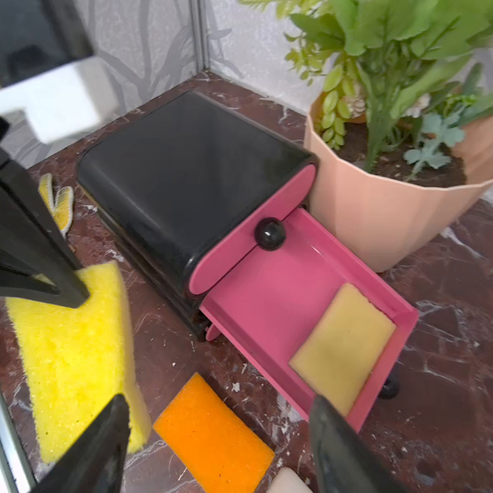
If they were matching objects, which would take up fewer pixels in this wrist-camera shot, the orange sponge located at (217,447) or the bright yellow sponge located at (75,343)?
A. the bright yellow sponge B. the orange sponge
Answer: B
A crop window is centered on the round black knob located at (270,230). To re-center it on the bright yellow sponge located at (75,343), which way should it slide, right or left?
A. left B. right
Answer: A
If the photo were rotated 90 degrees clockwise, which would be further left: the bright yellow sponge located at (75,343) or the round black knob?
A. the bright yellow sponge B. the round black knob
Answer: A
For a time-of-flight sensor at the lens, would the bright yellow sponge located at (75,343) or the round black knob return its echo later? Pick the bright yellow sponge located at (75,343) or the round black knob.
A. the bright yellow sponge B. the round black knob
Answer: B
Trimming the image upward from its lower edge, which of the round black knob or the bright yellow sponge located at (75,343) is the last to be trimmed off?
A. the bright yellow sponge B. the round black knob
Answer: B
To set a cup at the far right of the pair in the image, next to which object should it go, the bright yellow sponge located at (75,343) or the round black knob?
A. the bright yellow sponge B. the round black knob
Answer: B
